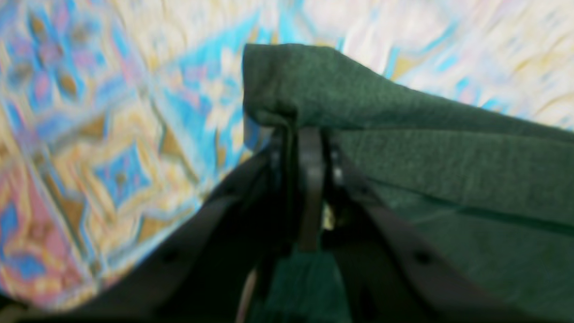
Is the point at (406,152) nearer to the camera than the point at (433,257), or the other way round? The point at (433,257).
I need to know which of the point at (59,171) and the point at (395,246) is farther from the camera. The point at (59,171).
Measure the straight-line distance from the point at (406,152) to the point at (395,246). 100 millimeters.
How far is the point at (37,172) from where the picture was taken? 188 millimeters.
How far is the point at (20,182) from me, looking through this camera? 189 millimeters.
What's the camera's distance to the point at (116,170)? 182 millimeters.
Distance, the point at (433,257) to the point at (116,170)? 182 millimeters.
